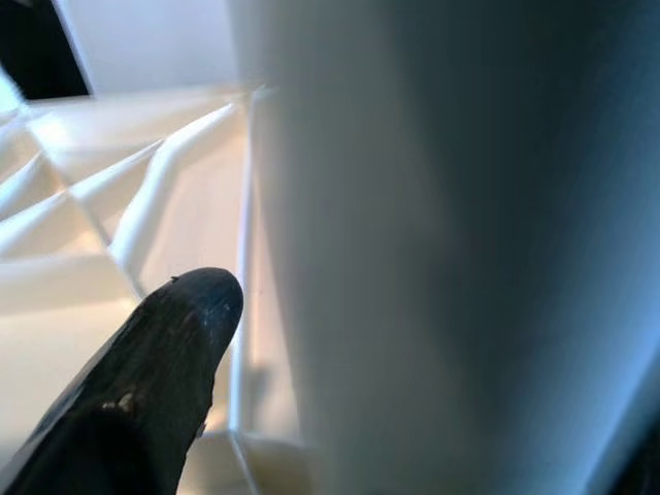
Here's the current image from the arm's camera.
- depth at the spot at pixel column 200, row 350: 7.4 cm
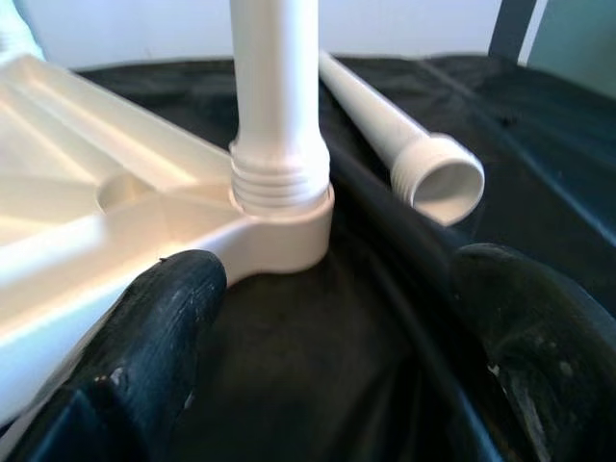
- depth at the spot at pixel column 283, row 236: 17.0 cm
